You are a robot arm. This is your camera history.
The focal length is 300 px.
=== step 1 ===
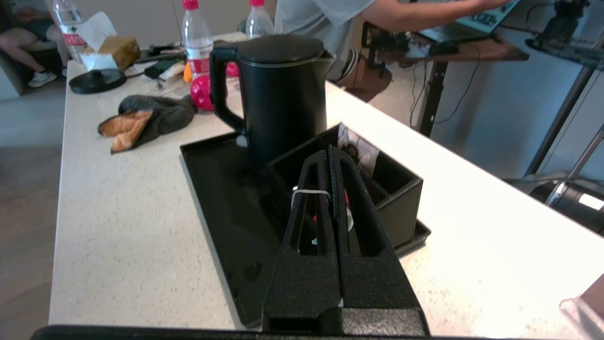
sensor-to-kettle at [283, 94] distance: 40.2 centimeters.
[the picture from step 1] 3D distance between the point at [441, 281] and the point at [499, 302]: 5.7 centimeters.
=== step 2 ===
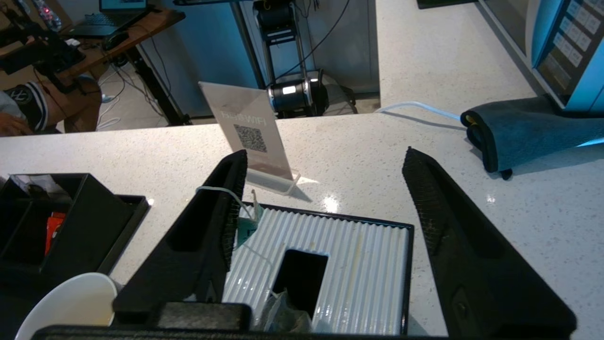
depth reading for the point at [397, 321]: 16.5 centimeters.
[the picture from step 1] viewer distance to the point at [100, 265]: 37.6 centimeters.
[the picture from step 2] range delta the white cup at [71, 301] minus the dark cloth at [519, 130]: -7.7 centimeters.
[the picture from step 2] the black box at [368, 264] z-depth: 18.8 centimeters.
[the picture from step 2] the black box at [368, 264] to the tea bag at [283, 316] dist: 6.0 centimeters.
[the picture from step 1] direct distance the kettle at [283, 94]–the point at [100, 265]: 31.8 centimeters.
